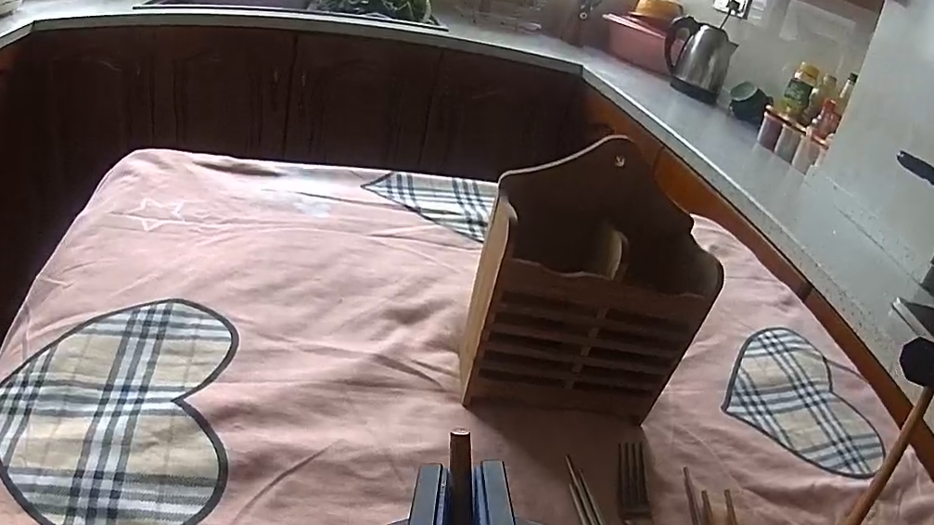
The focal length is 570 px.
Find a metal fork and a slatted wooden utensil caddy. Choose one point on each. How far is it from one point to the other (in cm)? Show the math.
Metal fork: pixel (633, 504), depth ≈ 34.8 cm
Slatted wooden utensil caddy: pixel (592, 295), depth ≈ 33.9 cm
Gap in the image plane ≈ 13.8 cm
Depth gap = 34.8 - 33.9 = 0.9 cm
Straight-line distance = √(gap in the image plane² + depth gap²) = √(13.8² + 0.9²) = 13.8 cm
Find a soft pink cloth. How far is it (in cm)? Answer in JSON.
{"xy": [344, 295], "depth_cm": 45.4}
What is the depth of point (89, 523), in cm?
24.6
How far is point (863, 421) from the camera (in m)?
0.467
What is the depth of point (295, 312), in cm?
42.5
